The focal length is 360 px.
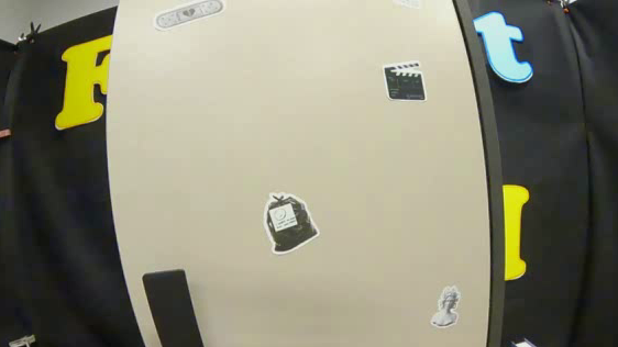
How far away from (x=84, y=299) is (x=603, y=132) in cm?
166.1

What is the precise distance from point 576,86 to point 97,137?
4.876ft

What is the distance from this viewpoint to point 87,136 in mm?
811

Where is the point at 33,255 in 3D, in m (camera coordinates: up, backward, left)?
(-0.217, -0.742, 0.757)

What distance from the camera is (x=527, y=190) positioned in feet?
3.08

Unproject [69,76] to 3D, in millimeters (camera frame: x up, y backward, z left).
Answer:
(338, -824, 678)

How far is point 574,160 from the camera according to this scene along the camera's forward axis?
0.94 meters

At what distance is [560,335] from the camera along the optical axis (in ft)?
2.93

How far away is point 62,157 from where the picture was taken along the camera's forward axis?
2.644 ft

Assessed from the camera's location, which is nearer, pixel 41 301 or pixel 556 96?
pixel 41 301

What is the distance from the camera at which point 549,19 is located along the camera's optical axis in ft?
3.31

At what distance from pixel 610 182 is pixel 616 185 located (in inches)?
1.05

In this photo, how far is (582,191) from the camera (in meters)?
0.93

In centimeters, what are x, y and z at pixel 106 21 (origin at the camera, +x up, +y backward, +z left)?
(53.2, -84.8, 60.0)

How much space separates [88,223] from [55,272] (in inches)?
8.15

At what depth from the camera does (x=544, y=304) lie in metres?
0.91

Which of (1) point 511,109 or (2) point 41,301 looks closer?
(2) point 41,301

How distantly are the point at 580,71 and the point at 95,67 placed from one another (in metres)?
1.55

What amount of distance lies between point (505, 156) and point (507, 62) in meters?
0.35

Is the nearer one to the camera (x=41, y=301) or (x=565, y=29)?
(x=41, y=301)

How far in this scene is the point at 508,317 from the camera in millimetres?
912
